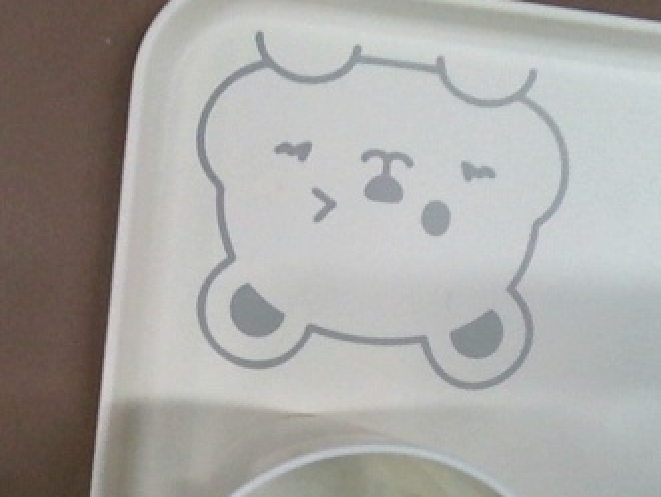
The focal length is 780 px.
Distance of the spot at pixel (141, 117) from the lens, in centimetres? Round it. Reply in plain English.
About 20 centimetres from the camera.
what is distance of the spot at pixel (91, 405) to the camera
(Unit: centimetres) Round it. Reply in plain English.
About 20 centimetres from the camera.
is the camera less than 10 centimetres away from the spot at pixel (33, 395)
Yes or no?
No.
